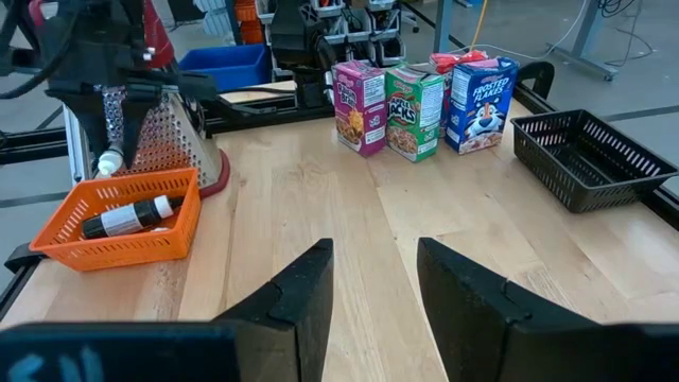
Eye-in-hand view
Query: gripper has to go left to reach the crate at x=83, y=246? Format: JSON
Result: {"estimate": true}
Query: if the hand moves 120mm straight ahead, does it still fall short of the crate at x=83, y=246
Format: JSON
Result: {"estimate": true}
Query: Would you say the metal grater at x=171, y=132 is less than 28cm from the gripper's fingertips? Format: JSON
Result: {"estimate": false}
